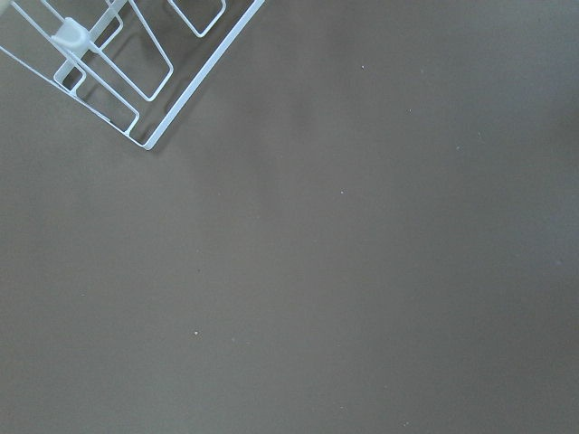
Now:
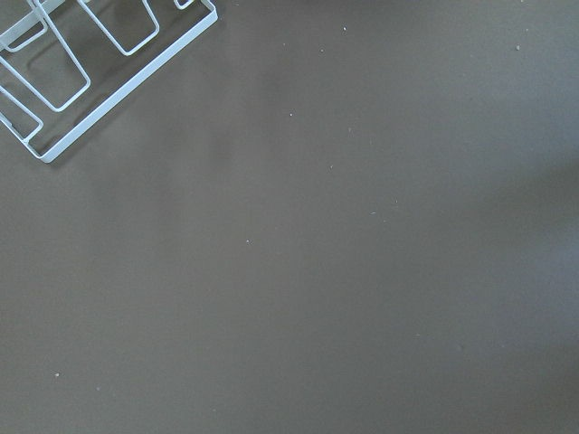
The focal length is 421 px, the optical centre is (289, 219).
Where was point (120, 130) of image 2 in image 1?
[207, 109]
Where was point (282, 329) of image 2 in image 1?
[388, 267]
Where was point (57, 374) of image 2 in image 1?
[195, 333]
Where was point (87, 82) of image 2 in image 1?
[170, 68]
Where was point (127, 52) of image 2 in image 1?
[200, 34]
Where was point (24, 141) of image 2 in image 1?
[126, 133]
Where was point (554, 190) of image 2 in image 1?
out of view
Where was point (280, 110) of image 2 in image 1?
[351, 64]
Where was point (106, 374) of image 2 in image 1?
[237, 327]
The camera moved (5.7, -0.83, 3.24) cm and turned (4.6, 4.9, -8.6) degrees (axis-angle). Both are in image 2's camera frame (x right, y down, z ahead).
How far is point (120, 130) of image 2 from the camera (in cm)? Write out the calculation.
Match in image 1: (207, 109)
Lens distortion: small
With the camera's turn undone = (207, 109) rotated by (-4.6, -4.9, 8.6) degrees = (186, 129)
Disparity in x = 186 - 120 = 66 px
Pixels from centre = 186 - 289 = -103 px
Depth = (focal length · move right - pixels from centre · move ahead) / disparity = (421 · 5.7 - (-103) · 3.24) / 66 = (2399.7 - (-333.72)) / 66 = 2733.42 / 66 = 41.4 cm
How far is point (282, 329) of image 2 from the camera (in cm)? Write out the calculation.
Match in image 1: (388, 267)
Lens distortion: small
With the camera's turn undone = (388, 267) rotated by (-4.6, -4.9, 8.6) degrees = (341, 312)
Disparity in x = 341 - 282 = 59 px
Pixels from centre = 341 - 289 = 52 px
Depth = (focal length · move right - pixels from centre · move ahead) / disparity = (421 · 5.7 - 52 · 3.24) / 59 = (2399.7 - 168.48) / 59 = 2231.22 / 59 = 37.8 cm
